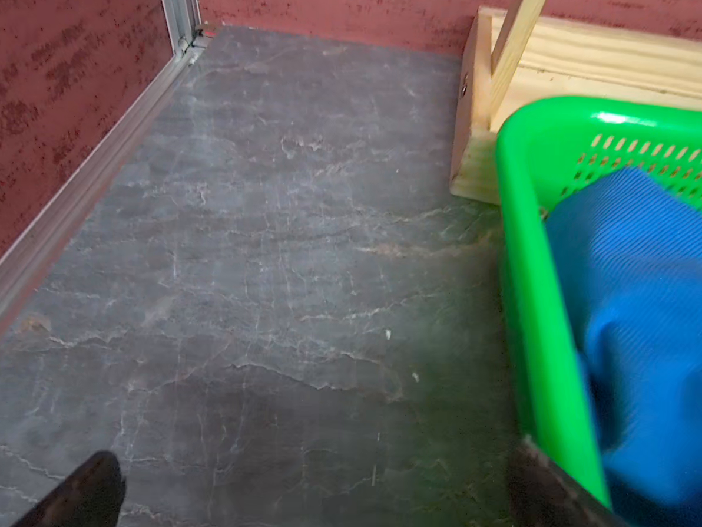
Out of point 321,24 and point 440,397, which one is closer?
point 440,397

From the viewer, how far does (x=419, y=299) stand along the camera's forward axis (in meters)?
0.277

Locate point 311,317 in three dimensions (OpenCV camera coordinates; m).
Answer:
(-0.027, 0.032, 0.260)

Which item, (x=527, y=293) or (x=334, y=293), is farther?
(x=334, y=293)

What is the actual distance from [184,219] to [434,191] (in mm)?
205

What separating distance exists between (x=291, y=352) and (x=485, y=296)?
138 millimetres

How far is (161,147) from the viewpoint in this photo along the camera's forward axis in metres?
0.338

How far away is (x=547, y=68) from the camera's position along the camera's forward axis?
46.3 centimetres

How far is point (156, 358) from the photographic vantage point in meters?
0.232

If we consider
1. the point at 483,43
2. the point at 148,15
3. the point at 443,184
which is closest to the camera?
the point at 443,184

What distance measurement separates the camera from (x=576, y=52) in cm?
44.6

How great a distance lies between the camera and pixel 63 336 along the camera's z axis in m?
0.232

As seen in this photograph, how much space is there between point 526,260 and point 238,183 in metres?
0.230

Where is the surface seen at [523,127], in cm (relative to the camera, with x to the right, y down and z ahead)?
(9.9, -7.4, 23.7)

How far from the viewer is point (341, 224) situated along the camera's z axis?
0.309 meters

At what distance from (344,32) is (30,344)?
18.29 inches

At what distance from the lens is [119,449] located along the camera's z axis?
203 millimetres

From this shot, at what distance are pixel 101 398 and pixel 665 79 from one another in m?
0.590

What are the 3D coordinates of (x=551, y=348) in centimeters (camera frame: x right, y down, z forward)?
(7.3, 2.9, 15.6)

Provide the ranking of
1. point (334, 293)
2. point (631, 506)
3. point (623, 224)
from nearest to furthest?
point (631, 506), point (623, 224), point (334, 293)

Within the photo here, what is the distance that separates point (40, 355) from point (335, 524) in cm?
19.2

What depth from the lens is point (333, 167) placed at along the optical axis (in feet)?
1.136

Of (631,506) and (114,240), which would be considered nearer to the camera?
(631,506)
